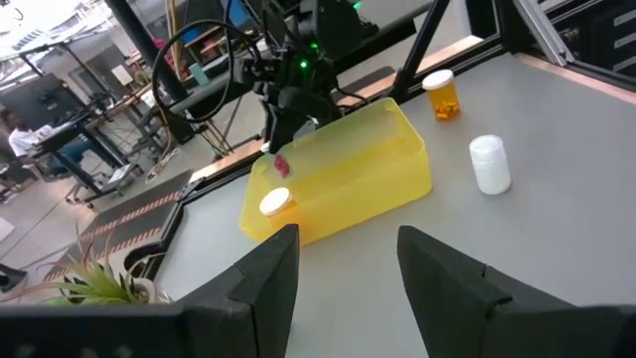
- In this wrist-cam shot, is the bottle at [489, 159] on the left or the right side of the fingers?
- Right.
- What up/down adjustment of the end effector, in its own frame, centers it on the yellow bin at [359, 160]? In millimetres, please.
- It's 90 mm down.
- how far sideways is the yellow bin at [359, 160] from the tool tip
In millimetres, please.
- For the yellow bin: 50 mm to the right.
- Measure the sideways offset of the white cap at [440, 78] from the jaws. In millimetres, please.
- Something like 168 mm to the right.
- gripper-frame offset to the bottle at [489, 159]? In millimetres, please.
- Move the gripper 161 mm to the right, 35 mm down and 220 mm forward.
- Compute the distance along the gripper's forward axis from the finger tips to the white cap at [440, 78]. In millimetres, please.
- Approx. 410 mm.
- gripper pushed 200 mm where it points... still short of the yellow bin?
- yes
